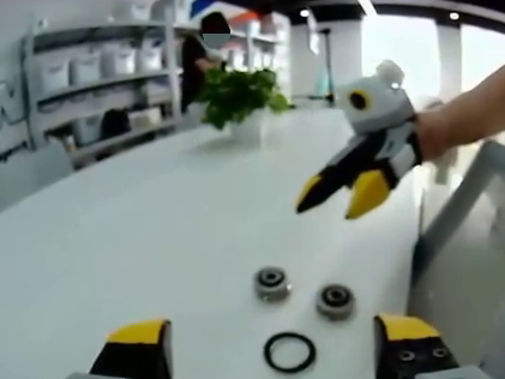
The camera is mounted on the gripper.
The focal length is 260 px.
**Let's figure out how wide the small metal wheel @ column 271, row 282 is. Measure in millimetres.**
about 39 millimetres

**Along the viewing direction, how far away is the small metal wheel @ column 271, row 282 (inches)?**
about 10.7 inches

